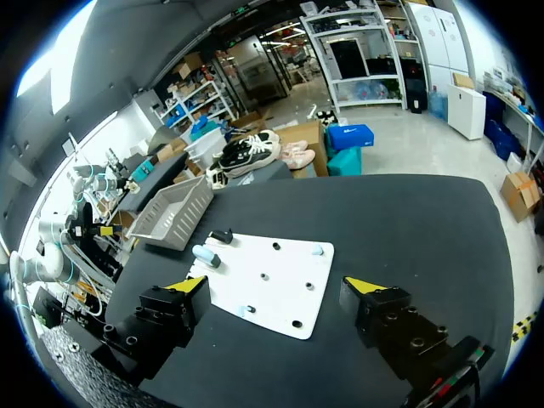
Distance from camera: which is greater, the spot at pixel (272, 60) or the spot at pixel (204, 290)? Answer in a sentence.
Of the spot at pixel (272, 60) and the spot at pixel (204, 290), the one sitting further away is the spot at pixel (272, 60).

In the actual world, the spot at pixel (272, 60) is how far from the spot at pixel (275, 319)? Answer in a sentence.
The spot at pixel (272, 60) and the spot at pixel (275, 319) are 555.8 centimetres apart.

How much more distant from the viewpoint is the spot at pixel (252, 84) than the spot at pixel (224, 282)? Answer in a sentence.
The camera's distance to the spot at pixel (252, 84) is greater than its distance to the spot at pixel (224, 282) by 382.7 centimetres.

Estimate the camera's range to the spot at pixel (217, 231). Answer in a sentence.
As far as I can tell, the spot at pixel (217, 231) is 37.9 centimetres from the camera.

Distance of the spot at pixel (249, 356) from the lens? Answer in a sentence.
Measured from the camera, the spot at pixel (249, 356) is 21.0 centimetres away.

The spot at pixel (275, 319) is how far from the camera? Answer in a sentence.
From the viewpoint of this photo, the spot at pixel (275, 319) is 23.4 centimetres away.

